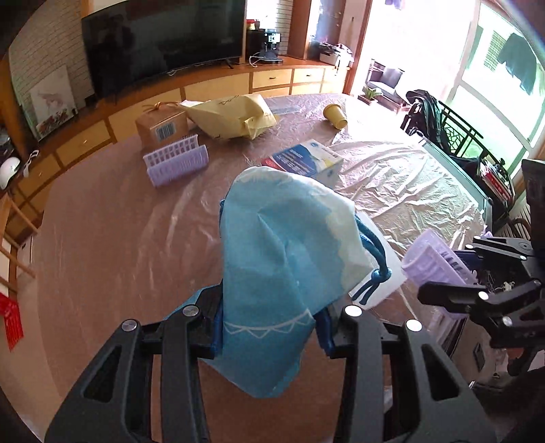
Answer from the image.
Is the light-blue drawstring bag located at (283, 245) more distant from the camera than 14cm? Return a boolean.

false

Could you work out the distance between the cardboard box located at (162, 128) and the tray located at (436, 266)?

Best guess: 32.0cm.

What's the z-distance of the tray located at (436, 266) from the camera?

Close to 10.7cm.

